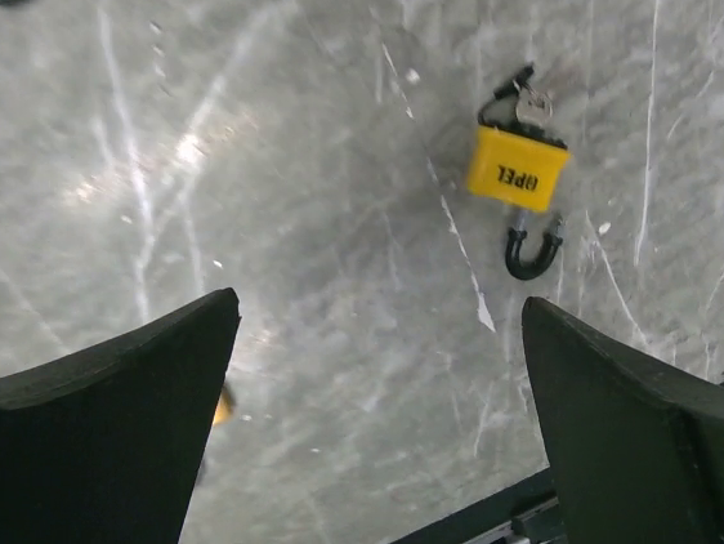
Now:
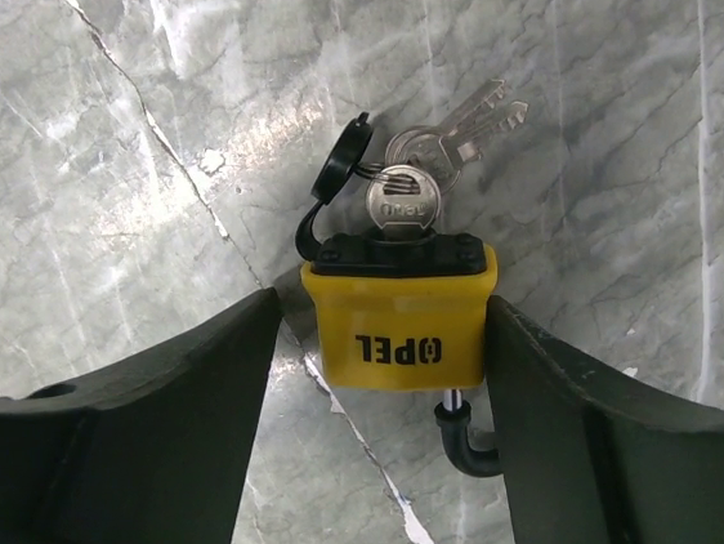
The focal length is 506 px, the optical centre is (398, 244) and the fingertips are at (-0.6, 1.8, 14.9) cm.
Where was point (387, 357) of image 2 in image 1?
[510, 181]
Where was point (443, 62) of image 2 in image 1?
[536, 44]
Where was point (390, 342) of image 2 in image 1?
[515, 172]
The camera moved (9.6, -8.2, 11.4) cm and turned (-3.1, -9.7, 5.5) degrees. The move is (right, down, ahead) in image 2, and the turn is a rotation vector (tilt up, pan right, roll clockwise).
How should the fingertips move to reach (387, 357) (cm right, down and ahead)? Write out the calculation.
Match in image 1: (510, 181)
Lens distortion: small
Without the rotation = (510, 181) rotated by (3.1, 9.7, -5.5) degrees = (597, 133)
Shift in y = 133 - 357 = -224 px
Pixels from centre = 133 - 244 = -111 px
Depth = (focal length · move down - pixels from centre · move ahead) / shift = (506 · (-8.2) - (-111) · 11.4) / (-224) = (-4149.2 - (-1265.4)) / (-224) = -2883.8 / (-224) = 12.9 cm
Right of the camera = (x - centre x) · depth / focal length = (387 - 398) · 12.9 / 506 = -0.3 cm
Down from the camera = (y - centre y) · depth / focal length = (357 - 244) · 12.9 / 506 = 2.9 cm
Offset = (right, down, depth) - fingertips = (-0.3, 2.9, 12.9) - (-0.6, 1.8, 14.9) = (0.3, 1.1, -2.0) cm
If I closed now, would that point be between the fingertips? yes
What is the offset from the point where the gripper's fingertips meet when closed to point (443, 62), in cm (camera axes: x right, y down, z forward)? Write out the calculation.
Match in image 1: (536, 44)
Lens distortion: small
Without the rotation = (536, 44) rotated by (3.1, 9.7, -5.5) degrees = (615, -20)
Shift in x = 615 - 443 = 172 px
Pixels from centre = 615 - 398 = 217 px
Depth = (focal length · move right - pixels from centre · move ahead) / shift = (506 · 9.6 - 217 · 11.4) / 172 = (4857.6 - 2473.8) / 172 = 2383.8 / 172 = 13.9 cm
Right of the camera = (x - centre x) · depth / focal length = (443 - 398) · 13.9 / 506 = 1.2 cm
Down from the camera = (y - centre y) · depth / focal length = (62 - 244) · 13.9 / 506 = -5.0 cm
Offset = (right, down, depth) - fingertips = (1.2, -5.0, 13.9) - (-0.6, 1.8, 14.9) = (1.8, -6.8, -1.0) cm
If I closed now, would that point be between the fingertips? no
